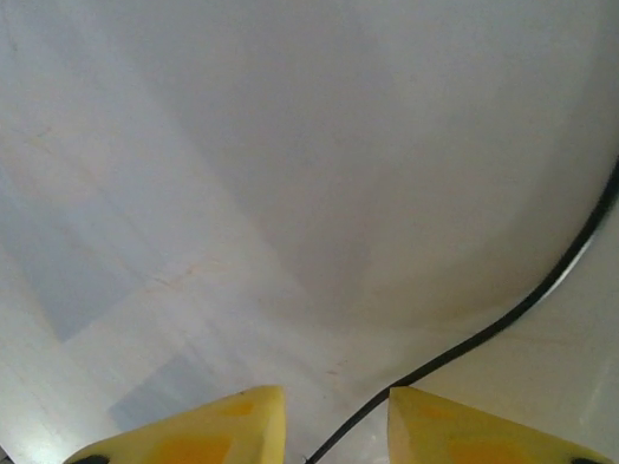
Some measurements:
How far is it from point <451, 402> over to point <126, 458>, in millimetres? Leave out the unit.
53
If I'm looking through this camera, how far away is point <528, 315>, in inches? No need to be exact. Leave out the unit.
3
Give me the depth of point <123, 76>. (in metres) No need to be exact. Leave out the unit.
0.09
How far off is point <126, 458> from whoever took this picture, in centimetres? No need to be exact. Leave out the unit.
6
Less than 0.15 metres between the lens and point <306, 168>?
Yep
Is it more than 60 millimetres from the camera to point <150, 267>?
Yep
